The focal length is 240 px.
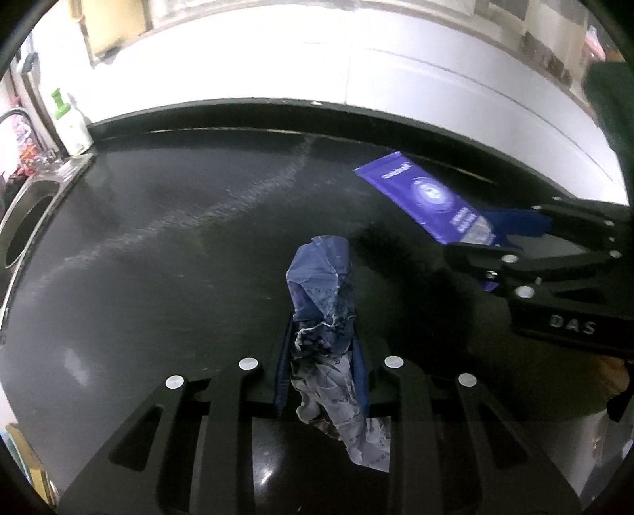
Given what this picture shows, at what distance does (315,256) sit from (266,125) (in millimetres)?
241

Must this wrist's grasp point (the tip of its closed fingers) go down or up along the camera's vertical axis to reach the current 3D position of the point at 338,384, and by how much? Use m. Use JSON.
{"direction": "down", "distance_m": 0.019}

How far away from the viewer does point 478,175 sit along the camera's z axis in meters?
0.248

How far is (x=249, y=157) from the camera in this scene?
24.4 centimetres

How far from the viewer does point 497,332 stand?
0.152 metres

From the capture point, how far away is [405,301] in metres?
0.166

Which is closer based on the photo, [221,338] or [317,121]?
[221,338]

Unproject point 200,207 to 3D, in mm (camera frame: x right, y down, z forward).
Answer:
(-110, -46, 205)

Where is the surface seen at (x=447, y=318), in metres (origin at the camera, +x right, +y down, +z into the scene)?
(0.097, 0.046, 0.159)

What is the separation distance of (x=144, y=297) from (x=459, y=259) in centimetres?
22.7

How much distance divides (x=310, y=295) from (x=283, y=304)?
2.76 inches

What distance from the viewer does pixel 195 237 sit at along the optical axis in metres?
0.188

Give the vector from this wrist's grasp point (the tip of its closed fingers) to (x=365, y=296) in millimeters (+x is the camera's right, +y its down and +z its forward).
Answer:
(34, -7, 37)

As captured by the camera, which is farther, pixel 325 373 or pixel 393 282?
pixel 393 282

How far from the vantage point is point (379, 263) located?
181 millimetres

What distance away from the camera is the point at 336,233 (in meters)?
0.194

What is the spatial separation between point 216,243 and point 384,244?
13.7 cm

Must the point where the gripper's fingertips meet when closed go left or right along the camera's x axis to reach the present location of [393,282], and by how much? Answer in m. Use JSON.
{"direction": "right", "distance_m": 0.056}

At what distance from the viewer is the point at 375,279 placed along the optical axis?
17.4 centimetres

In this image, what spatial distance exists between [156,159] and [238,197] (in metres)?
0.165

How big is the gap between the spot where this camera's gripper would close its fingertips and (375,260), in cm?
7.5

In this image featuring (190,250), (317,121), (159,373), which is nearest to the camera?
(159,373)

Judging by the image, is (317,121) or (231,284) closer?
(231,284)

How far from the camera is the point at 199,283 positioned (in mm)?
167

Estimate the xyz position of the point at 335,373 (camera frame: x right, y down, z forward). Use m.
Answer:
(0.008, 0.049, 0.094)

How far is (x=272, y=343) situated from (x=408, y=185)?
0.135m

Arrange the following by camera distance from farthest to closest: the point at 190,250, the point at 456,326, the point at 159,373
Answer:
the point at 190,250 → the point at 456,326 → the point at 159,373
